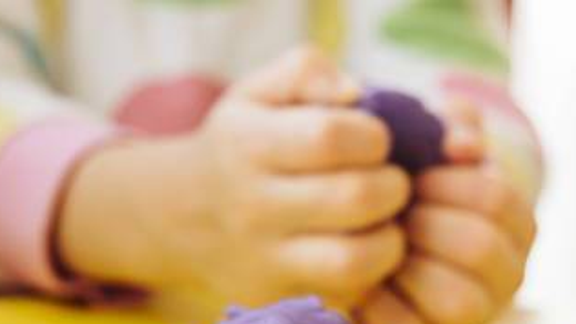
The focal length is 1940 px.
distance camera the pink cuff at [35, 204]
The z-distance from the camera to the pink cuff at [35, 204] is 0.644 m.
